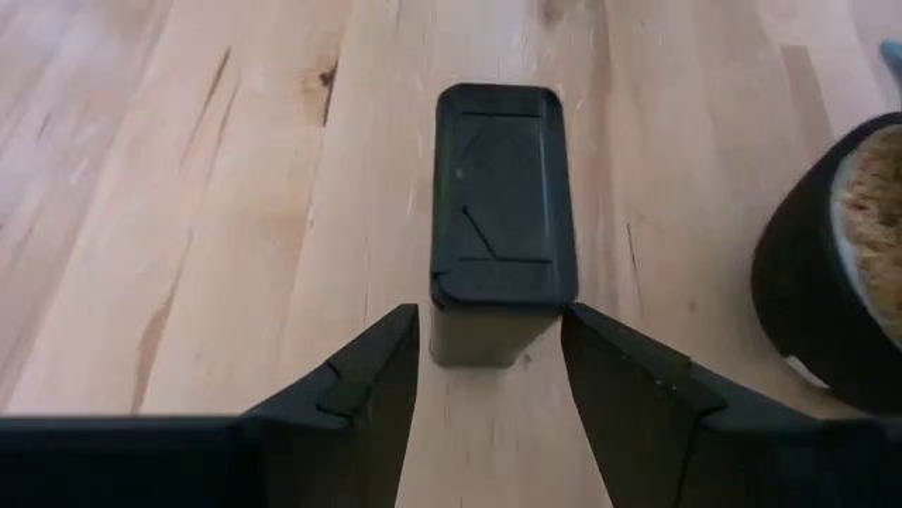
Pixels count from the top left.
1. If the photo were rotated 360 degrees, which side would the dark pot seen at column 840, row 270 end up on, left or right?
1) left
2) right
2)
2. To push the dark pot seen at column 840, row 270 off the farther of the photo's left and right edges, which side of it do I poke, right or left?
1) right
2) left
1)
